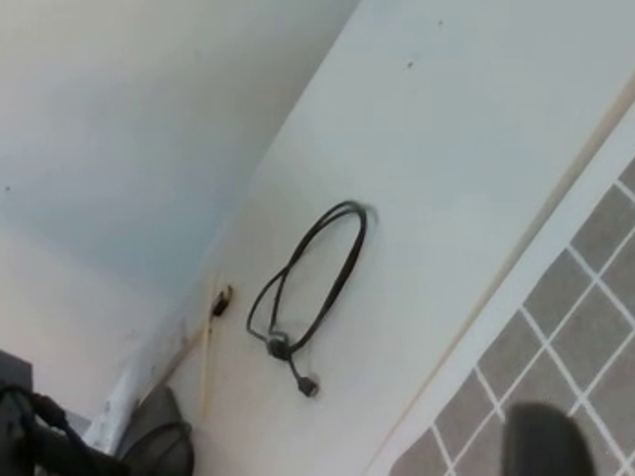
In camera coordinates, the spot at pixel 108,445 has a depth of 118.5 centimeters.
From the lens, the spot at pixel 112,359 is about 135.5 centimeters away.
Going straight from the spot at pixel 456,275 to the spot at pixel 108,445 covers 64.3 centimeters.
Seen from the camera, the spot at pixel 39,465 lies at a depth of 106.0 centimeters.
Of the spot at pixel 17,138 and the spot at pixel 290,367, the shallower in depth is the spot at pixel 290,367.
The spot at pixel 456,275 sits 65.2 centimeters from the camera.
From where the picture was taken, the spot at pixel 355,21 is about 112.0 centimeters away.
